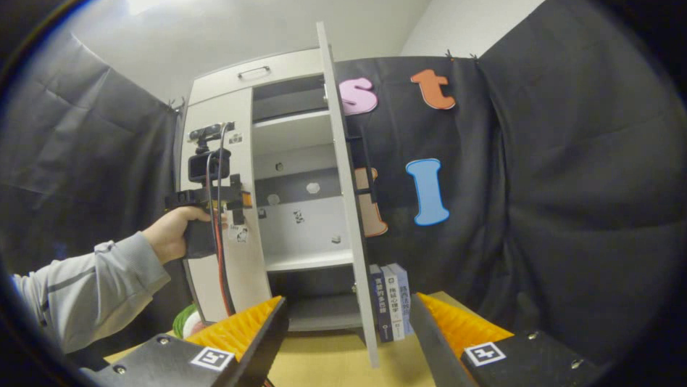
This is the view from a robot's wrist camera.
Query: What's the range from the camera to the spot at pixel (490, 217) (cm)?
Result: About 90.6 cm.
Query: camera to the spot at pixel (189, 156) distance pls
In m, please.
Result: About 0.579 m.
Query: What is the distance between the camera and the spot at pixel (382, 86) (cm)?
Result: About 99.7 cm.
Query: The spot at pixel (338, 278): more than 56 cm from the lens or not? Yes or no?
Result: Yes.
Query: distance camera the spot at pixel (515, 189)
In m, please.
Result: About 0.852 m.
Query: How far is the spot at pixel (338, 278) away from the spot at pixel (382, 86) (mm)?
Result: About 999 mm.
